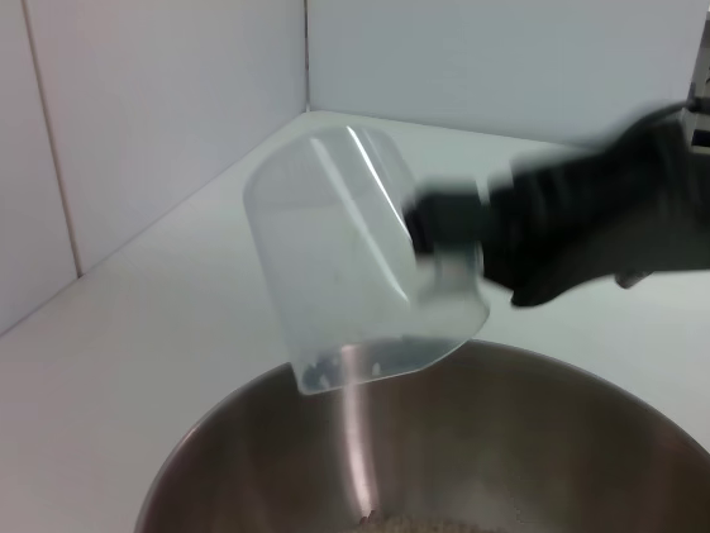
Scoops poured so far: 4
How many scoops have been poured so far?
4 scoops
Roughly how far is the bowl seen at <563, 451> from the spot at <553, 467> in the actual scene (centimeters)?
roughly 1.0 cm
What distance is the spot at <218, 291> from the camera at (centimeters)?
roughly 55.8 cm
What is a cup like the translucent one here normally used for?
Holding or pouring things
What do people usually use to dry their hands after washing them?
A towel
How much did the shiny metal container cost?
I can't tell its price from the photo.
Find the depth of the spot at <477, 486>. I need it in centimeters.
roughly 37.0 cm
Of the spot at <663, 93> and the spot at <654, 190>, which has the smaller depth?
the spot at <654, 190>
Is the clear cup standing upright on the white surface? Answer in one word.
No
